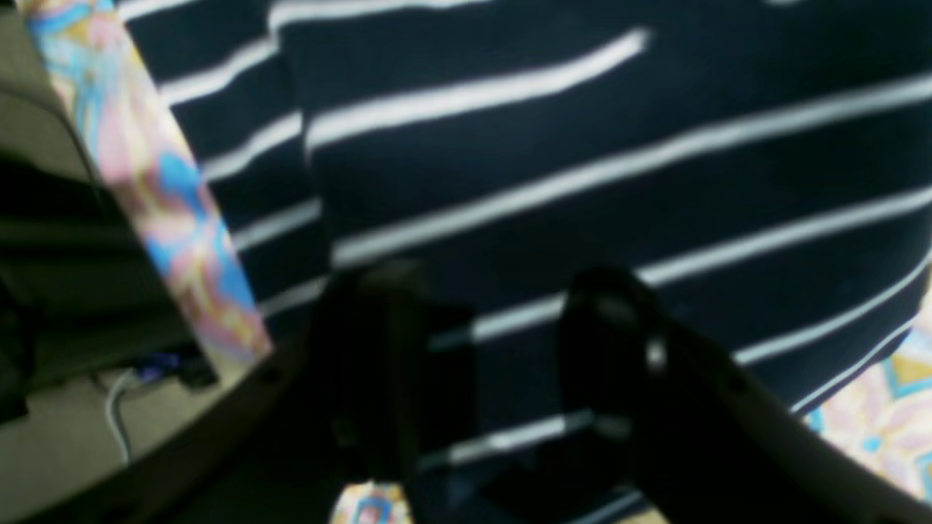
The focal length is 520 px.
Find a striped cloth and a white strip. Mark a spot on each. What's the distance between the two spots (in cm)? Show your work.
Striped cloth: at (517, 135), depth ≈ 18.0 cm
White strip: at (407, 109), depth ≈ 17.6 cm
Gap across the image ≈ 3.8 cm
Depth gap = 18.0 − 17.6 = 0.4 cm
Distance = √(gap across the image² + depth gap²) = √(3.8² + 0.4²) = 3.8 cm
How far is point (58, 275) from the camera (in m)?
0.201
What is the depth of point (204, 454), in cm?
6.7
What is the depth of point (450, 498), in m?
0.193
